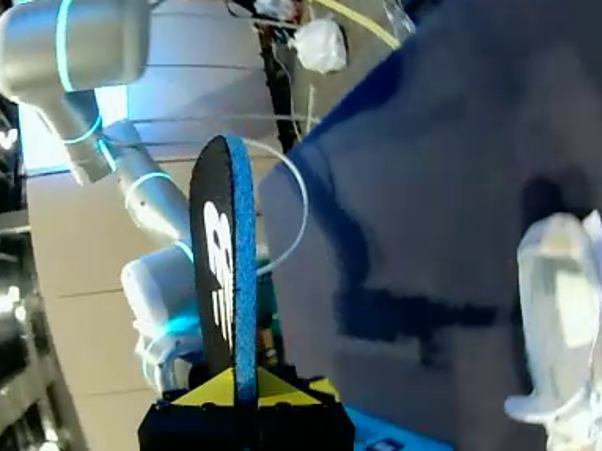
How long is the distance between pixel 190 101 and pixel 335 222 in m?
1.921

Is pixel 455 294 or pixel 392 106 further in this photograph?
pixel 392 106

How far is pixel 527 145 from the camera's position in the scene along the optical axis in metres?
0.315

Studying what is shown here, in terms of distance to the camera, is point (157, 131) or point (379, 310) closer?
point (379, 310)

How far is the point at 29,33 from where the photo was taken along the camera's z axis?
212 millimetres

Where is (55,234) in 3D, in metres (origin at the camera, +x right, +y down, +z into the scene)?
(-1.529, 0.043, 1.679)

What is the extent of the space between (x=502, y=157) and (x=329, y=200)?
408 mm

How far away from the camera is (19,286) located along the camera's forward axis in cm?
527.3

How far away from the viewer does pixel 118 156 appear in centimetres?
58.4

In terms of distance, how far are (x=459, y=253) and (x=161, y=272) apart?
406mm

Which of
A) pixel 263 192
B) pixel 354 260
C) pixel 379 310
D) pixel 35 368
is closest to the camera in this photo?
pixel 379 310

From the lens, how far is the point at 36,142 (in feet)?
4.499

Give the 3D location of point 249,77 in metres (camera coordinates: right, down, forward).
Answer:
(-0.379, -1.180, 2.442)

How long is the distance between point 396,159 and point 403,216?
0.091 meters

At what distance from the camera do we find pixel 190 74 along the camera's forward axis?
87.00 inches

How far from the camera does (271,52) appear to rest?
253.1cm

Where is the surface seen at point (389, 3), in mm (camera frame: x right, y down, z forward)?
(351, -802, 990)

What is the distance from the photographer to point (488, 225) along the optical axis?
37.9 cm

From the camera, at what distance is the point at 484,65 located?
1.129ft

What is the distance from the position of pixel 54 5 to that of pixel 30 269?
7.756m

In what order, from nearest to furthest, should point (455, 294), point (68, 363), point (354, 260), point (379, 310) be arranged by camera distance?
1. point (455, 294)
2. point (379, 310)
3. point (354, 260)
4. point (68, 363)

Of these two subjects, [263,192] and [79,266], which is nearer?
[263,192]
